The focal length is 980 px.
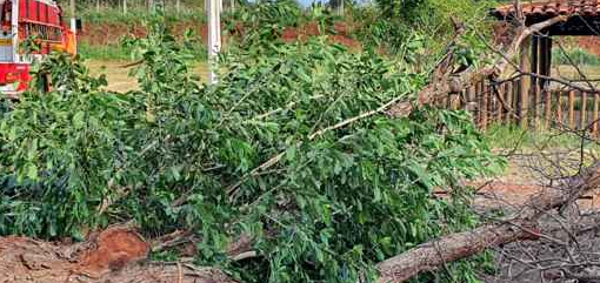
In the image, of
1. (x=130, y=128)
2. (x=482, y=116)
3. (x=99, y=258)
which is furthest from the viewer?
(x=482, y=116)

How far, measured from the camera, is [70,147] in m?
5.26

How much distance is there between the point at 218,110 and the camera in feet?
18.0

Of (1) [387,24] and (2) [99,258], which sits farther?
(1) [387,24]

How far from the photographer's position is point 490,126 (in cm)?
1375

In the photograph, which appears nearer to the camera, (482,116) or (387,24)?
(387,24)

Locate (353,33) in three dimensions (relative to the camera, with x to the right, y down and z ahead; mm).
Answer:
(418, -839, 7627)

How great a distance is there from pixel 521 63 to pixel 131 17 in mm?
27129

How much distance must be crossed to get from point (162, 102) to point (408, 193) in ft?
4.98

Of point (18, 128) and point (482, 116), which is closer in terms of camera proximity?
point (18, 128)

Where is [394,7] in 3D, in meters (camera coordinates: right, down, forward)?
(2.23, -3.15, 23.03)

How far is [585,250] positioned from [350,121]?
4.78 ft

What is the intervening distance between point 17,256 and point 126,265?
55 centimetres

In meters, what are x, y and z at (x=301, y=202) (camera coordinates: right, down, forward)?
(0.01, 0.31, 4.98)

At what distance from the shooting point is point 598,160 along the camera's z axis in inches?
220

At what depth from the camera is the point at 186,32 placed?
6250 mm

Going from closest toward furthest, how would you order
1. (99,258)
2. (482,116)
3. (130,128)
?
(99,258)
(130,128)
(482,116)

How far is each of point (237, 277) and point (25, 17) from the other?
12269mm

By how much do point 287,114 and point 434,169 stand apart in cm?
97

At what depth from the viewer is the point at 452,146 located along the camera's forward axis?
6.40 m

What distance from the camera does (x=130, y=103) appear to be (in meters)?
5.84

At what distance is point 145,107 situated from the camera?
5862 mm

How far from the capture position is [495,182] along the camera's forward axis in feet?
32.7
